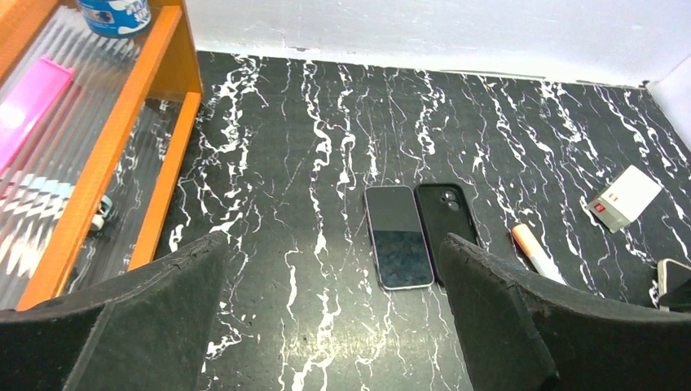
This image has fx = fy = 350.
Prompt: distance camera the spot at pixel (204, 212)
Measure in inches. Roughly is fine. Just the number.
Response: 18

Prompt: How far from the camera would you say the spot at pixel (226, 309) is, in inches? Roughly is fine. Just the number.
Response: 16

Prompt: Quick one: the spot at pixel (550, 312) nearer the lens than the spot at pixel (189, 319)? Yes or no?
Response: yes

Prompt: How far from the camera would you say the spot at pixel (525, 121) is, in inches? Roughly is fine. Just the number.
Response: 25

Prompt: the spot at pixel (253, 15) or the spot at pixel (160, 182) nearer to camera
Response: spot at pixel (160, 182)

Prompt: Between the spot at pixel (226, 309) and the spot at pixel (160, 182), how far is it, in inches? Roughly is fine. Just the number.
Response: 7

